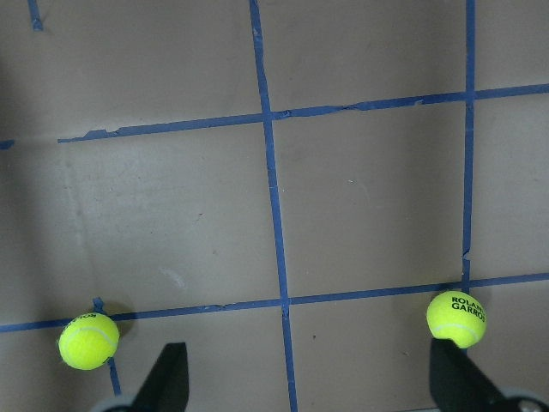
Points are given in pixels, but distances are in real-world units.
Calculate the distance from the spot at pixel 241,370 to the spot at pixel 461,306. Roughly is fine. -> Approximately 30 centimetres.
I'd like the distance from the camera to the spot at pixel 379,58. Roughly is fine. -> Depth: 45 centimetres.
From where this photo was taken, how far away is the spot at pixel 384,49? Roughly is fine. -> 45 centimetres or so.
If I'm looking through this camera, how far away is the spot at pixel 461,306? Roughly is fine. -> It's 47 centimetres away.
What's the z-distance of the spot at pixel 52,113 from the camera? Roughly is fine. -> The spot at pixel 52,113 sits about 46 centimetres away.
